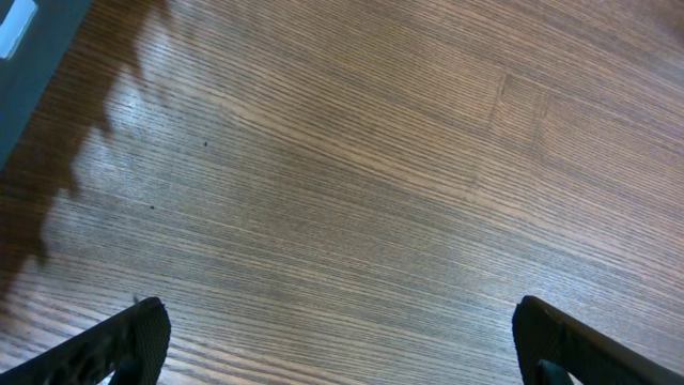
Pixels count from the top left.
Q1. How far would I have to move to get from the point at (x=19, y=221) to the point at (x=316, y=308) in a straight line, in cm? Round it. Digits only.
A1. 16

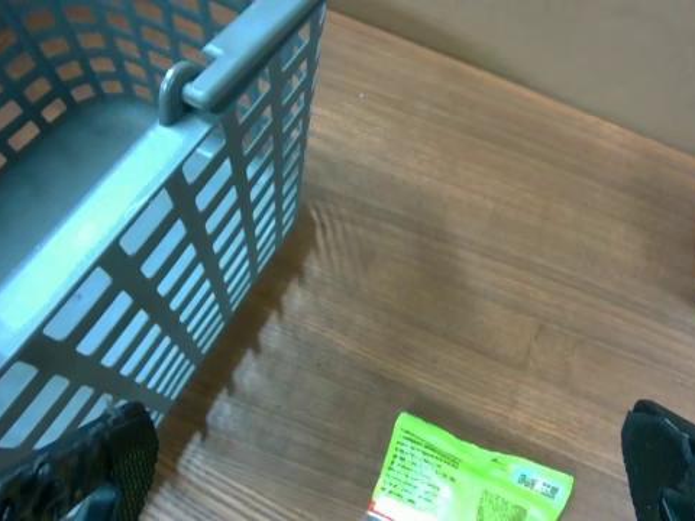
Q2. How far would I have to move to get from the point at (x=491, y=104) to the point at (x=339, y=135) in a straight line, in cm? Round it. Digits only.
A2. 18

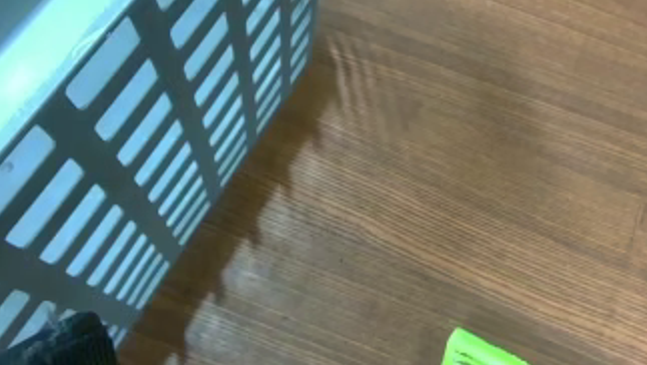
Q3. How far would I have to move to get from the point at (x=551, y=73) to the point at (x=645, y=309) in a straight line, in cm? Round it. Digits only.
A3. 17

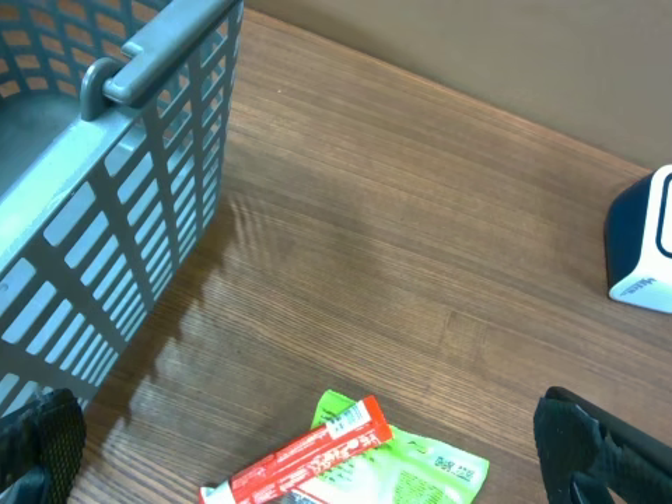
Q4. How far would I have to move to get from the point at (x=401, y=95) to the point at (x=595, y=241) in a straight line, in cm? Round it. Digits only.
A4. 27

